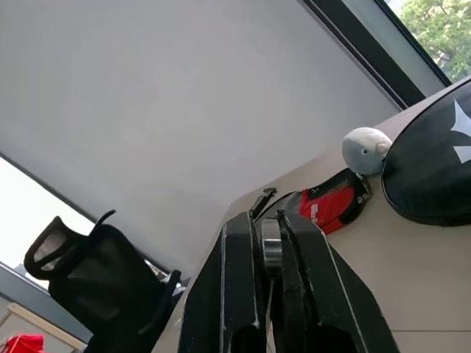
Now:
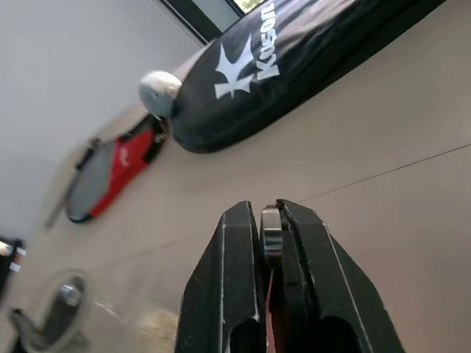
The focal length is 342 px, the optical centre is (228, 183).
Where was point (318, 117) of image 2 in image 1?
out of view
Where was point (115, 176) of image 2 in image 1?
hidden
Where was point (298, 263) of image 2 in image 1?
on the gripper
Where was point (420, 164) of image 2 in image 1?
out of view
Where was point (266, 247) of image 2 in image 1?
on the gripper
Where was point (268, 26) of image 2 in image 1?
out of view
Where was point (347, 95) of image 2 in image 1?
out of view
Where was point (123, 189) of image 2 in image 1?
hidden
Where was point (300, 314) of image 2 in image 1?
on the gripper
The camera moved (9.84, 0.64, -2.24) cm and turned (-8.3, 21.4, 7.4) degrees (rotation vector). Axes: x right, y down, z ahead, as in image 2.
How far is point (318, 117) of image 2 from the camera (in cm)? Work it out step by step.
Same point in image 1: out of view, so can't triangulate
Depth ≈ 29.6 cm
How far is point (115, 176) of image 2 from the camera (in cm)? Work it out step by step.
Same point in image 1: hidden, so can't triangulate
Depth ≈ 53.4 cm
